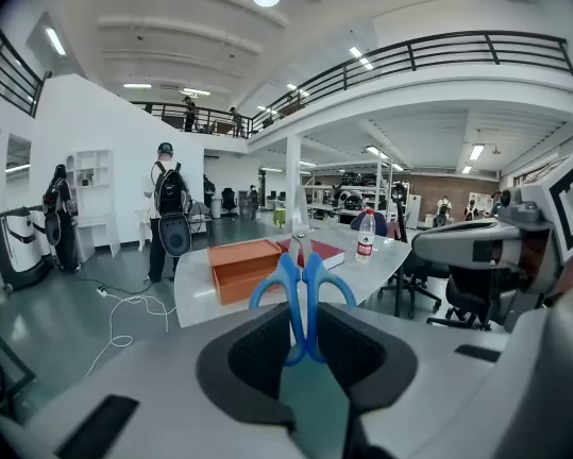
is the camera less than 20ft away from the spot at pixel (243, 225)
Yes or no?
yes
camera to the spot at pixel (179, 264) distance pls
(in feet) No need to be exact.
2ft
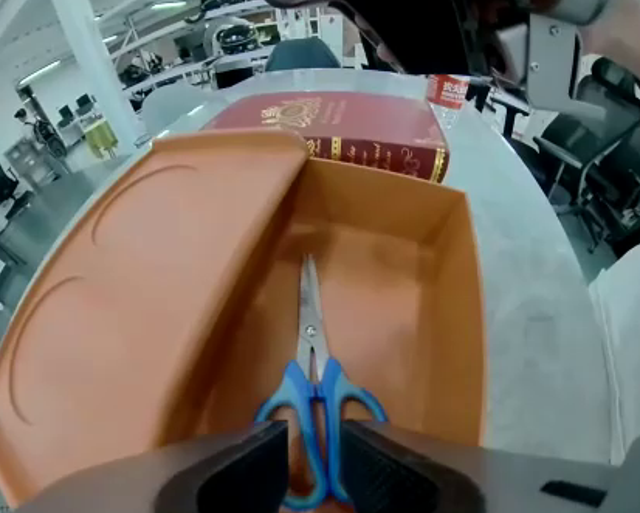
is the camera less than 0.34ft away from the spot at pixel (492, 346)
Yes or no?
no
